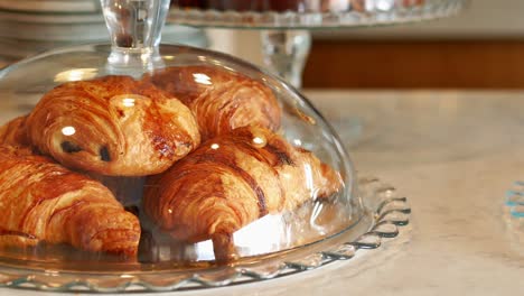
How wide does the clear glass stem at pixel (287, 53) measure in cm? Roughly is fine. Number only.
5
Find the distance between the clear glass stem at pixel (287, 53) and the croissant at pixel (235, 185). Answer in cm. Roughly is fine. Number only.
64
Which lies at a shorter distance from the camera: the croissant at pixel (235, 185) or the clear glass stem at pixel (287, 53)?
croissant
